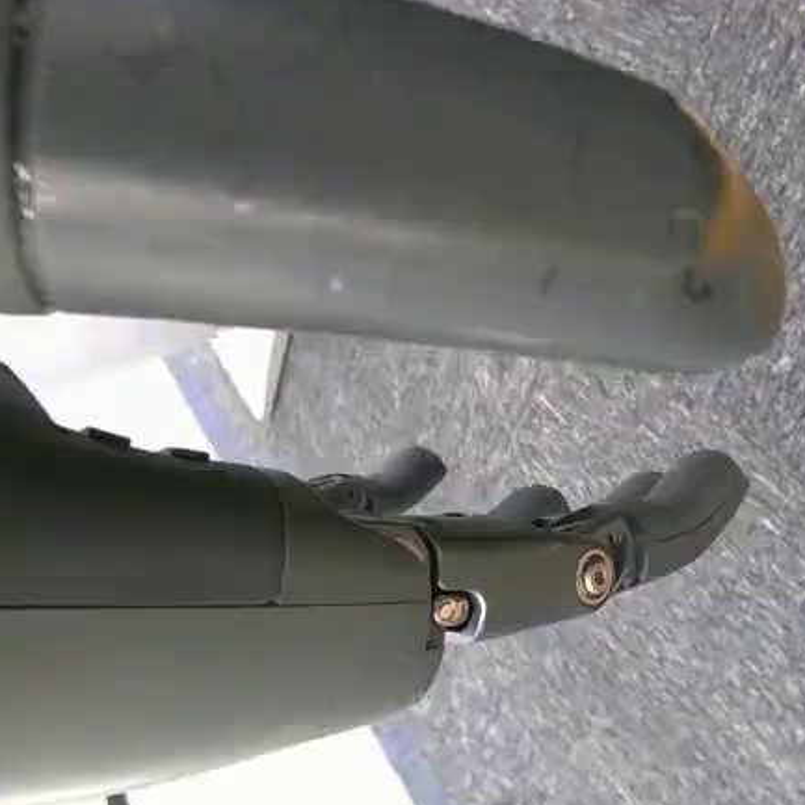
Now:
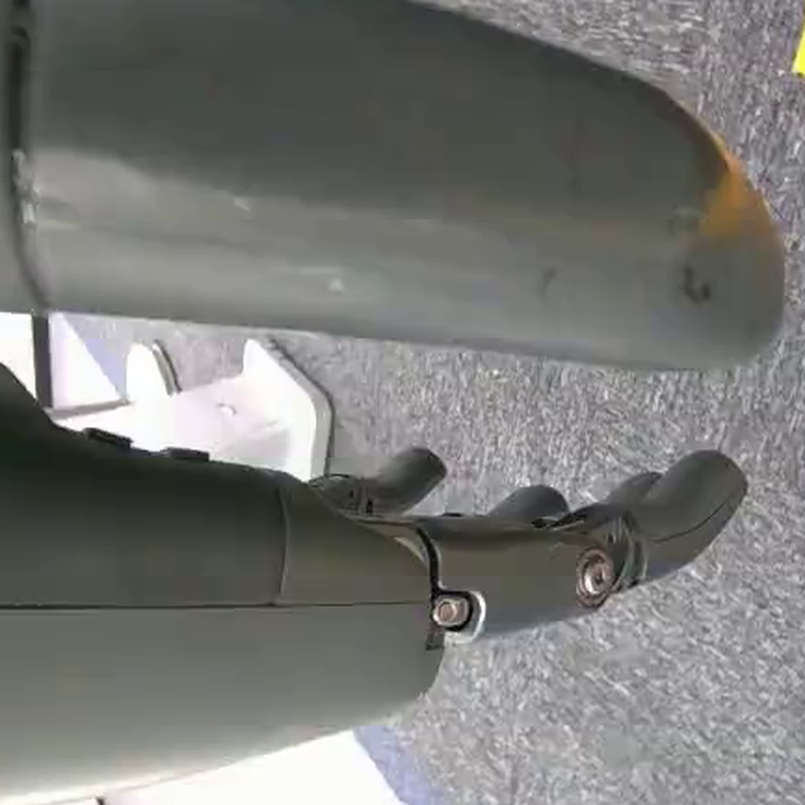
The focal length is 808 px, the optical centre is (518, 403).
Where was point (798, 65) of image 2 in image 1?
out of view
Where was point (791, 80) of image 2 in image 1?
out of view
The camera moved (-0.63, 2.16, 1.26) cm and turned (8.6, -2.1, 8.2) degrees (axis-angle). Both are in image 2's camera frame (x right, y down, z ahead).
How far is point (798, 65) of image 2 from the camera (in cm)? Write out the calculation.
In image 1: out of view, so can't triangulate
Depth ≈ 60.3 cm
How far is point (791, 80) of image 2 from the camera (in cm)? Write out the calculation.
In image 1: out of view, so can't triangulate
Depth ≈ 61.0 cm
